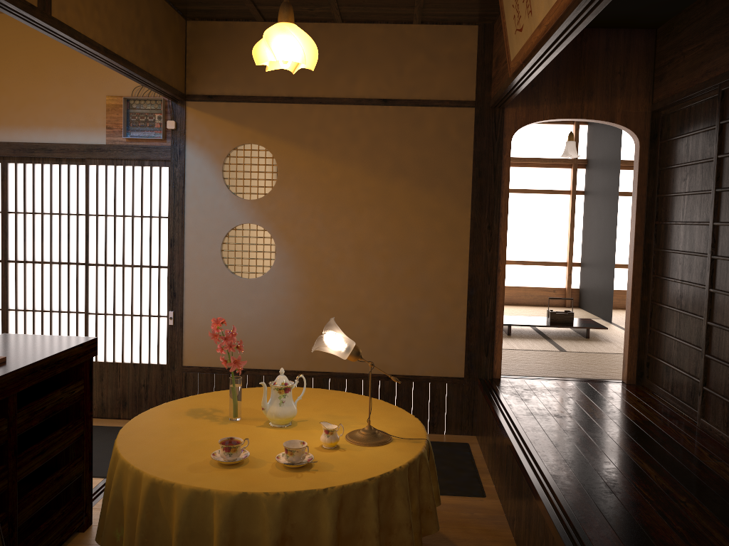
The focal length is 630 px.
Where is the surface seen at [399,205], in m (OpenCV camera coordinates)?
(0.26, -0.37, 4.68)

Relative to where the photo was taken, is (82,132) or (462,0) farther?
(82,132)

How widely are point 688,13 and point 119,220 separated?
546 cm

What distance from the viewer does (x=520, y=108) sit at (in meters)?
4.60

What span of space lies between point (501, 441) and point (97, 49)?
311cm

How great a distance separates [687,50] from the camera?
4026 millimetres

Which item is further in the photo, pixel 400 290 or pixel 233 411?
pixel 400 290

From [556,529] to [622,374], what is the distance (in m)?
2.62

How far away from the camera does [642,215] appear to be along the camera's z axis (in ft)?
15.1

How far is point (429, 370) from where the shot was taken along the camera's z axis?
4.74 m

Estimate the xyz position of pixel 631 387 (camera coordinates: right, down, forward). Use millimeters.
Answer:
(1942, 965, 4596)

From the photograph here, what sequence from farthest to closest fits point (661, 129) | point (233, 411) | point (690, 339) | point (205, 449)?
1. point (661, 129)
2. point (690, 339)
3. point (233, 411)
4. point (205, 449)

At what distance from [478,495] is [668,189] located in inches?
96.9

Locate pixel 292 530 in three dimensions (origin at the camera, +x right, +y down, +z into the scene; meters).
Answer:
(-0.24, 0.93, 2.12)

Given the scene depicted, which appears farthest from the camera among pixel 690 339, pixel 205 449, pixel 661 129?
pixel 661 129

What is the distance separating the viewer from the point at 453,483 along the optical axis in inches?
152

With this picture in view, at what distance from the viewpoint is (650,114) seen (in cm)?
455

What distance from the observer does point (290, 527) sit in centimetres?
211

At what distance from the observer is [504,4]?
3604 millimetres

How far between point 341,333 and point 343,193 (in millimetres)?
2661

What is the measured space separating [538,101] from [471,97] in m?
0.48

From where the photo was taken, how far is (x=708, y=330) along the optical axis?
3.66 metres
